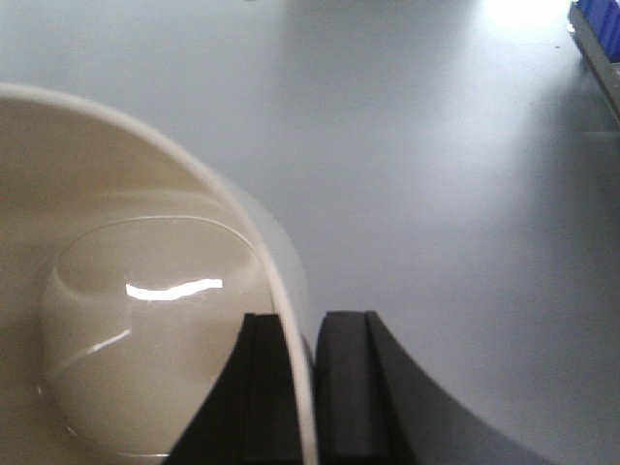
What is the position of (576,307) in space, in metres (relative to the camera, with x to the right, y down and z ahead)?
(0.614, 0.212, 1.117)

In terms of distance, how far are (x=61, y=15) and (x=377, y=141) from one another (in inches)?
63.74

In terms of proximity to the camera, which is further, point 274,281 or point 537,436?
point 537,436

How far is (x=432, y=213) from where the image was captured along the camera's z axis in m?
1.316

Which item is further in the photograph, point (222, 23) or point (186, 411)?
point (222, 23)

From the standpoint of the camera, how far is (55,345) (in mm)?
168

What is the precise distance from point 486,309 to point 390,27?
4.079 feet

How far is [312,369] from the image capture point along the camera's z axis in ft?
0.309

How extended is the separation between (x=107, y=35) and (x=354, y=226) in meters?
1.442

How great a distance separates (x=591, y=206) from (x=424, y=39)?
0.904 m

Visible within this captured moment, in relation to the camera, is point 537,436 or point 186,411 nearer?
point 186,411

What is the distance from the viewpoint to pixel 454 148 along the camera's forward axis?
4.797 feet

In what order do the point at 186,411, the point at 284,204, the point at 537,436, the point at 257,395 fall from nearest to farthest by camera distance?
the point at 257,395
the point at 186,411
the point at 537,436
the point at 284,204

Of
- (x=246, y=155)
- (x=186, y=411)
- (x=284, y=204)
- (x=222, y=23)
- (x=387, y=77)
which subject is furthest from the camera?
(x=222, y=23)

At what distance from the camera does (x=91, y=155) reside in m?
0.144

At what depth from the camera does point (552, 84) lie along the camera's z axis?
161.6 centimetres

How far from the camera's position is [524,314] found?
1116 millimetres

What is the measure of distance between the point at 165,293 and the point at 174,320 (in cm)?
1.0

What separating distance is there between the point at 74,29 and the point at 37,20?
0.224 metres

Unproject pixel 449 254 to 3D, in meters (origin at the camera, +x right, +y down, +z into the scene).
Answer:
(0.357, 0.098, 1.231)

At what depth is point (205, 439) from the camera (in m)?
0.073

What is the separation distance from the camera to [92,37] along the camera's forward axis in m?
2.028

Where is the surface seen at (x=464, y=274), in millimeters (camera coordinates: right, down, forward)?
(381, 145, 1190)
